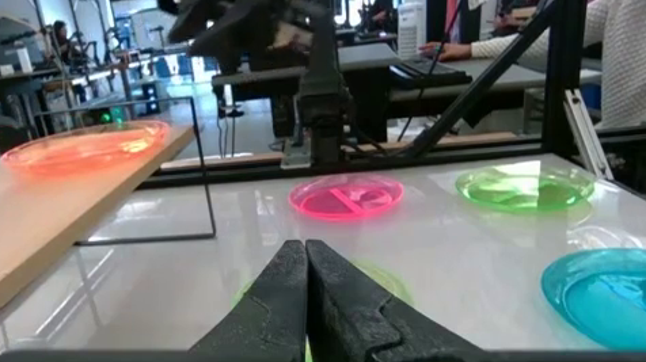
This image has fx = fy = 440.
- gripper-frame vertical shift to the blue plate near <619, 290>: Down: 5.8 in
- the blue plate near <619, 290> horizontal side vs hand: Right
